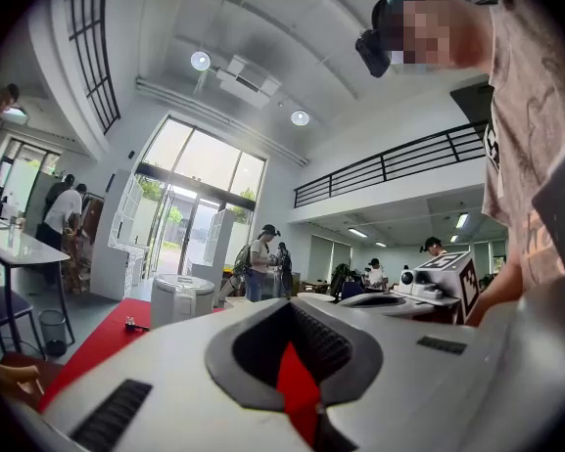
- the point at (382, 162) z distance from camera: 2.4 m
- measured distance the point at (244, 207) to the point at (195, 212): 1.1 m
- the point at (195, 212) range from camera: 2.9 m
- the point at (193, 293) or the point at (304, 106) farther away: the point at (304, 106)
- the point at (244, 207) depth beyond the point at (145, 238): 1.1 m
